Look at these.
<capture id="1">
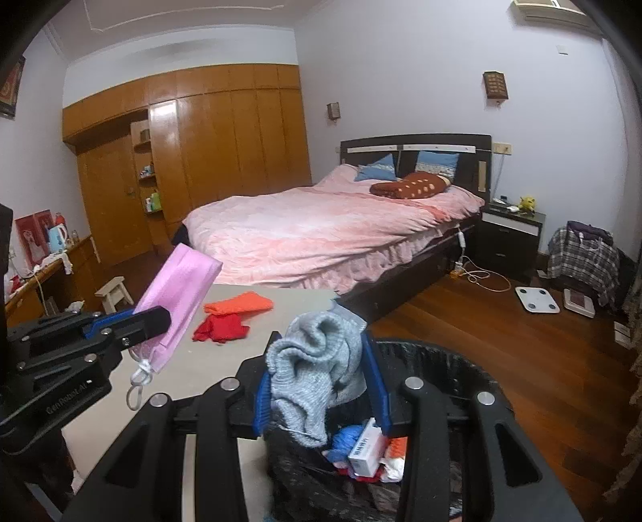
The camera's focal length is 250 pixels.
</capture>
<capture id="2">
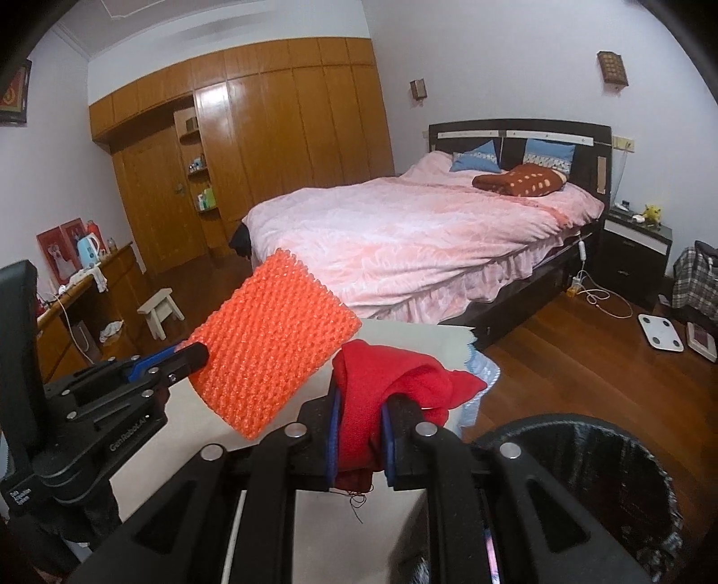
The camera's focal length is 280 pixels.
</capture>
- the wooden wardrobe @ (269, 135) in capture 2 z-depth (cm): 256.8
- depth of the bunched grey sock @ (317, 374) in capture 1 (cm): 8.8
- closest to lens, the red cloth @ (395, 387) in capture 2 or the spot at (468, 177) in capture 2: red cloth @ (395, 387) in capture 2
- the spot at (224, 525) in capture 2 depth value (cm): 4.7
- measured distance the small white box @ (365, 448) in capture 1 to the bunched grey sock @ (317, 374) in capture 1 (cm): 32.8
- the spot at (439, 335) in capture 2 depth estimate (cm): 44.6
